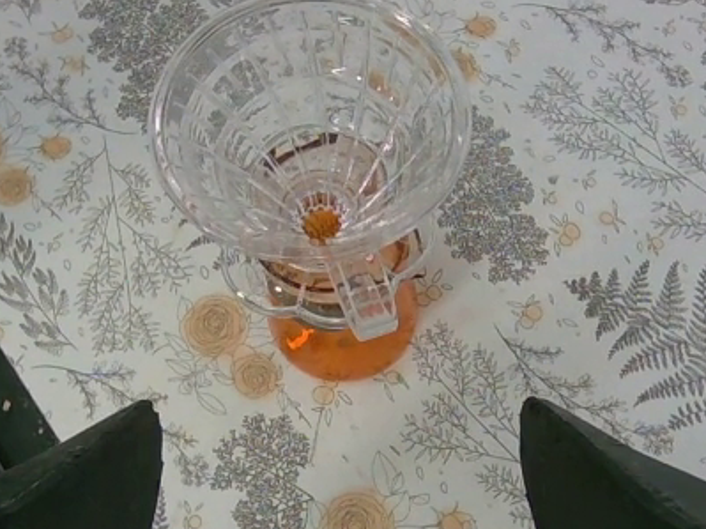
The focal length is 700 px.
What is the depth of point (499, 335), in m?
0.415
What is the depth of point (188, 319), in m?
0.427
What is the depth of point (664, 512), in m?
0.085
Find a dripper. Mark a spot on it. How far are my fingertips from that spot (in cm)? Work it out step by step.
Where the fingertips would meet: at (336, 419), depth ≈ 14.9 cm
Dripper: at (312, 117), depth ≈ 27.1 cm
Forward = object depth − fingertip depth = 27.1 − 14.9 = 12.2 cm
Right of the fingertips ≈ -1.1 cm
Down from the fingertips ≈ -10.2 cm
Total distance = √(forward² + right² + down²) = √(12.2² + (-1.1)² + (-10.2)²) = 15.9 cm
